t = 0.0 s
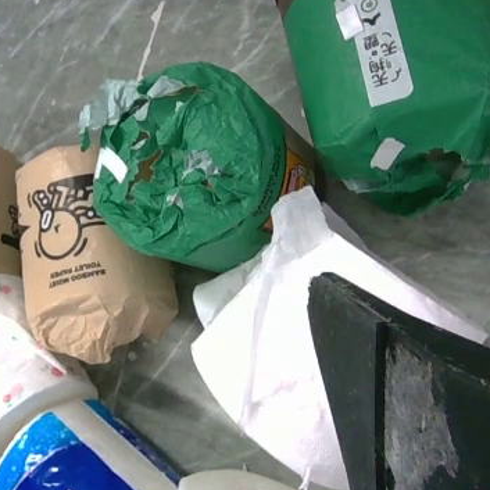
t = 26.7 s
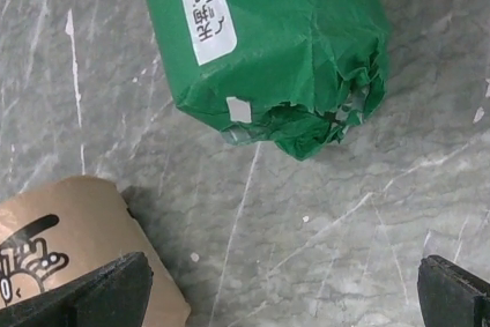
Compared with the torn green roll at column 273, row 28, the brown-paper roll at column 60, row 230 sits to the left in the photo.
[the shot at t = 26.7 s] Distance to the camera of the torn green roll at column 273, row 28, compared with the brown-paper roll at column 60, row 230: closer.
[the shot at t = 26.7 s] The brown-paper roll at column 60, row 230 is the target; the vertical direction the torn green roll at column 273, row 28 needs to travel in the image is down.
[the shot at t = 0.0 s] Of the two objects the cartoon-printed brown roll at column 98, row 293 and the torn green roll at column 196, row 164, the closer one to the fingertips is the torn green roll.
